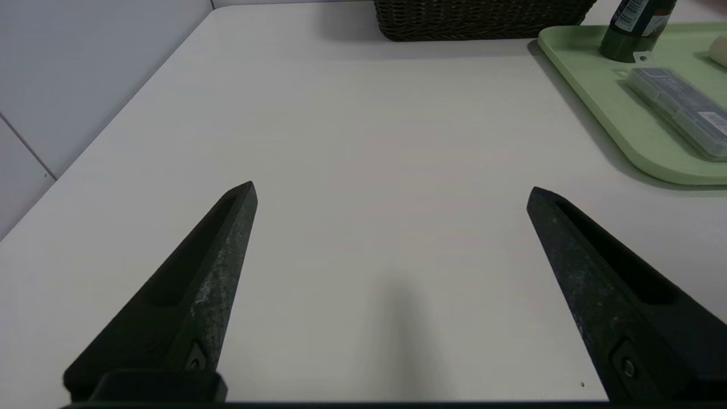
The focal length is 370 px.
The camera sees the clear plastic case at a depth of 27 cm.
